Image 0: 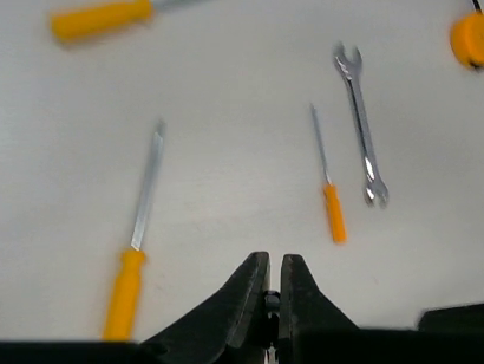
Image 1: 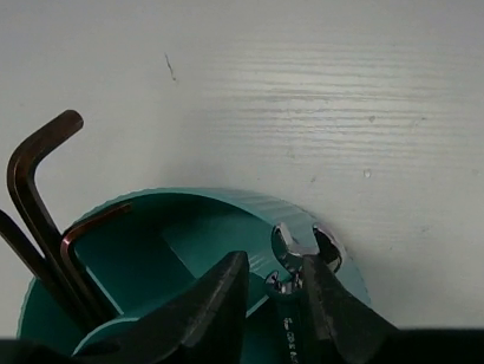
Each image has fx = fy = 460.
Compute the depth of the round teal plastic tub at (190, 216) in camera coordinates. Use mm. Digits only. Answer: 264
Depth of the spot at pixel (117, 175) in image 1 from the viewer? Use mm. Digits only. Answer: 293
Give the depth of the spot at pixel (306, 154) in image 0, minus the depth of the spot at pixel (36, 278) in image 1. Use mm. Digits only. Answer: 193
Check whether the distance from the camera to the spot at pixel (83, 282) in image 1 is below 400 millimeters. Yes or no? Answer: Yes.
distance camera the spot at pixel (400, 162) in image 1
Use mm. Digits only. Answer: 236
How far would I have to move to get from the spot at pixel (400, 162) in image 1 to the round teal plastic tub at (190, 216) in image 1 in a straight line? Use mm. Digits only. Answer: 119
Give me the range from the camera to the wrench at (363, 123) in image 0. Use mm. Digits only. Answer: 412
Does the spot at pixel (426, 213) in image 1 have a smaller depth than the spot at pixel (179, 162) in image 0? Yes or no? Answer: Yes.
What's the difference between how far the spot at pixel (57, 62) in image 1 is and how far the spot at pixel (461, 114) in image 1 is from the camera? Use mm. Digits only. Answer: 82
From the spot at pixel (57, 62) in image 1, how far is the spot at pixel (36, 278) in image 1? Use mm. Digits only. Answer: 166
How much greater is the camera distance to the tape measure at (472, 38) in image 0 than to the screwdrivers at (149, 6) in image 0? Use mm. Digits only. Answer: 140
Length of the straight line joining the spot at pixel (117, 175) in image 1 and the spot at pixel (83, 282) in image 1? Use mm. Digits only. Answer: 115
